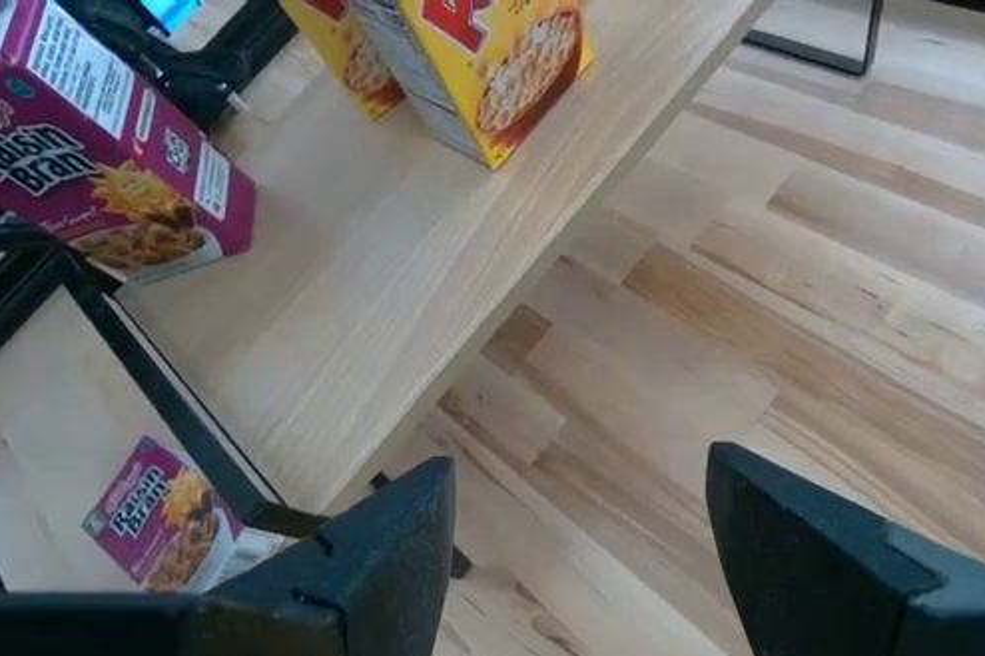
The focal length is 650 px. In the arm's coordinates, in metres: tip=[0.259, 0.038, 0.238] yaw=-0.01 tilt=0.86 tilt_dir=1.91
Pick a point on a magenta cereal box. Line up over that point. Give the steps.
Magenta cereal box: at (10, 100)
Going straight down, the gripper lands at: (729, 598)
Error right in the picture ≈ -0.203 m
Error up in the picture ≈ 0.153 m
Picture right, in the arm's axes = (cos(yaw), sin(yaw)) = (cos(-0.01), sin(-0.01)) = (1.000, -0.010)
Picture up, in the arm's axes = (-sin(yaw), cos(yaw)) = (0.010, 1.000)
Move = error right × picture right + error up × picture up = -0.203 × (1.000, -0.010) + 0.153 × (0.010, 1.000) = (-0.201, 0.155) m
Target = tip + move = (0.259, 0.038) + (-0.201, 0.155) = (0.058, 0.193) m
Distance to move = √((-0.201)² + 0.155²) = 0.254 m
Lined up already (within 0.02 m)? 0.254 ≥ 0.02, so no
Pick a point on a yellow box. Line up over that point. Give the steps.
Yellow box: at (483, 56)
Going straight down, the gripper lands at: (729, 598)
Error right in the picture ≈ -0.048 m
Error up in the picture ≈ 0.182 m
Picture right, in the arm's axes = (cos(yaw), sin(yaw)) = (cos(-0.01), sin(-0.01)) = (1.000, -0.010)
Picture up, in the arm's axes = (-sin(yaw), cos(yaw)) = (0.010, 1.000)
Move = error right × picture right + error up × picture up = -0.048 × (1.000, -0.010) + 0.182 × (0.010, 1.000) = (-0.046, 0.182) m
Target = tip + move = (0.259, 0.038) + (-0.046, 0.182) = (0.213, 0.220) m
Distance to move = √((-0.046)² + 0.182²) = 0.188 m
Lined up already (within 0.02 m)? 0.188 ≥ 0.02, so no
